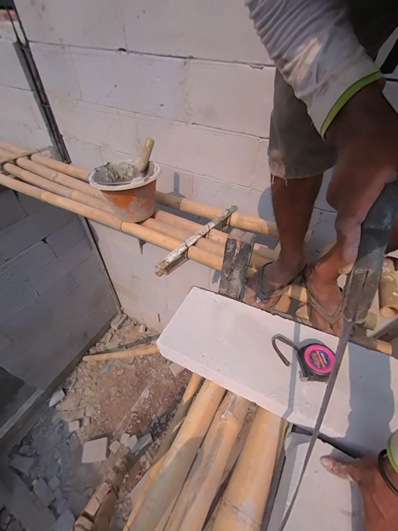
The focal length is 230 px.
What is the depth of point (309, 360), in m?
0.456
